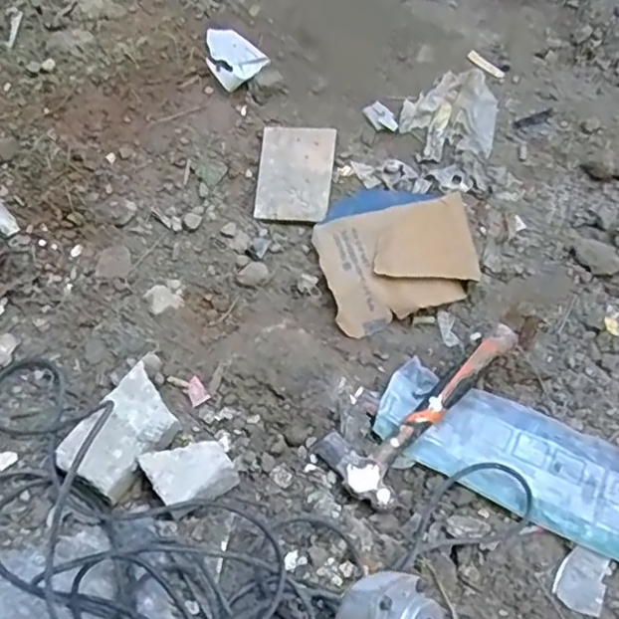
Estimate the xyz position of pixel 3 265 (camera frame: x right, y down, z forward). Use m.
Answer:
(-0.379, -0.055, 0.796)

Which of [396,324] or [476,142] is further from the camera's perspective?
[476,142]

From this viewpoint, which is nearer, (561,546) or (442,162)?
(561,546)

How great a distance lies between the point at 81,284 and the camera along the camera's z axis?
2.625ft

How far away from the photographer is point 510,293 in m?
0.787

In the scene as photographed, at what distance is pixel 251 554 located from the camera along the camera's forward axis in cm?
64.2

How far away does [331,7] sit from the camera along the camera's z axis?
985mm

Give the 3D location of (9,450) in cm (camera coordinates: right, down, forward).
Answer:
(-31.7, 14.9, 67.9)

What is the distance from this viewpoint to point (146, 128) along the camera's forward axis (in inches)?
35.75

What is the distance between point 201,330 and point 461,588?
399 millimetres

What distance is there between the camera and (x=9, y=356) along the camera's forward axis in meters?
0.746

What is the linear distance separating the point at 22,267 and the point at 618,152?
79.2cm

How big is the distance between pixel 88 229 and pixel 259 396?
1.066 feet

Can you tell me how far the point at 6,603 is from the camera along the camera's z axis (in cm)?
57.7

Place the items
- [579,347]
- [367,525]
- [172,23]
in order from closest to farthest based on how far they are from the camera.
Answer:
[367,525]
[579,347]
[172,23]

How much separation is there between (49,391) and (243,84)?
511 millimetres

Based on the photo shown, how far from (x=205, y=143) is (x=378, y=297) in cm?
33.4

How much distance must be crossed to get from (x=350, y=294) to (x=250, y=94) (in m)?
0.359

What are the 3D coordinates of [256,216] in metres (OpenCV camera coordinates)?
(-0.070, -0.123, 0.846)

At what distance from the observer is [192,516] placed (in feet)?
2.136

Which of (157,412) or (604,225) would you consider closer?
(157,412)

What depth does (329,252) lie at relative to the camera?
0.797m

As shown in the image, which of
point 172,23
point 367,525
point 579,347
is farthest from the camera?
point 172,23
